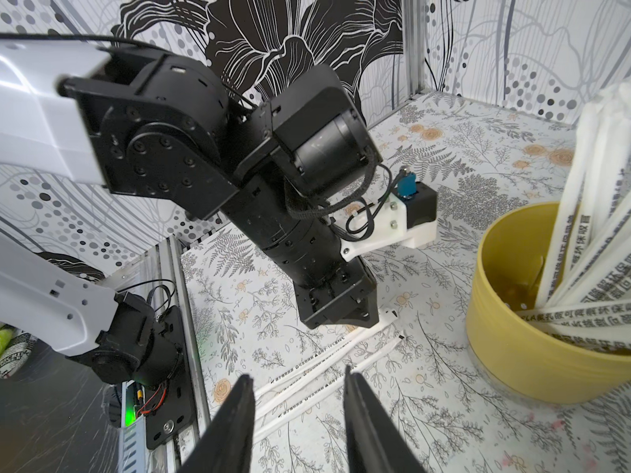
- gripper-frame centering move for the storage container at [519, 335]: right 14.5 centimetres / down 4.6 centimetres
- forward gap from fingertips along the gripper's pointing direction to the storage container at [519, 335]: 6.9 centimetres
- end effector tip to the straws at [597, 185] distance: 24.8 centimetres
